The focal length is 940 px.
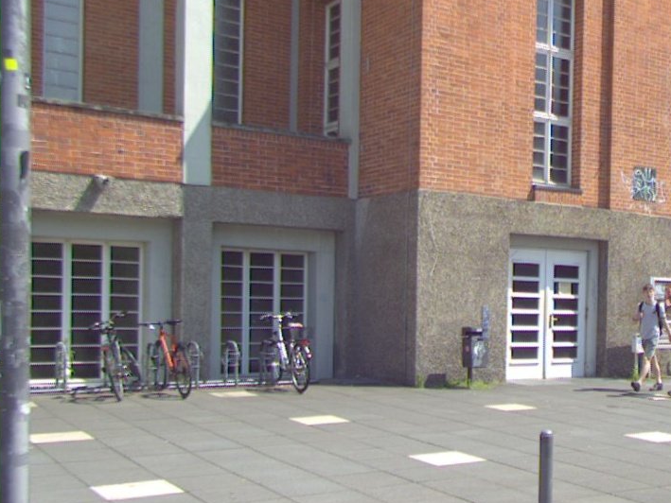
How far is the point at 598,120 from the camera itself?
56.4 ft

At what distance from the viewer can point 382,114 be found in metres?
16.3

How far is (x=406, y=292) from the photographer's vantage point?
50.4 ft

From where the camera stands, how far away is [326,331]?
676 inches

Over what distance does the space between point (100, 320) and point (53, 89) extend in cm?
550

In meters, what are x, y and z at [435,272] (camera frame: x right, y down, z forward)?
(1.64, 0.32, 15.22)

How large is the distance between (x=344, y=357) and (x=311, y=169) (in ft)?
10.6

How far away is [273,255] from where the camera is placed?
1713 cm

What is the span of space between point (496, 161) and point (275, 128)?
511 cm

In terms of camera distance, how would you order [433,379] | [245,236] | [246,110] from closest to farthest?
[433,379] < [245,236] < [246,110]

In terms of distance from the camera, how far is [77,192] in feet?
48.9

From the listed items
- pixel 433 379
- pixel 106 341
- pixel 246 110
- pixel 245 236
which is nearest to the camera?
pixel 106 341

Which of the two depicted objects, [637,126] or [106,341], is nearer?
[106,341]

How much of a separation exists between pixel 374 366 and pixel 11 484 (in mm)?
9059

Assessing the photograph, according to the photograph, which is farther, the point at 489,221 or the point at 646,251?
the point at 646,251

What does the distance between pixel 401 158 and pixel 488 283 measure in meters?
2.48

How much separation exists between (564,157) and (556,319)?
4348 mm

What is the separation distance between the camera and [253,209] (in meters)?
16.1

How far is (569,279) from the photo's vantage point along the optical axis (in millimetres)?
17025

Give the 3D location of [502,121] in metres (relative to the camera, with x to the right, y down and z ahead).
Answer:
(2.86, -2.15, 15.99)

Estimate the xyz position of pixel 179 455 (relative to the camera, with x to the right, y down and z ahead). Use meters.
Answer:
(-1.43, 1.84, 9.03)

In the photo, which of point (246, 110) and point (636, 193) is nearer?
point (636, 193)

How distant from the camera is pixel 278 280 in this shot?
17.2 metres
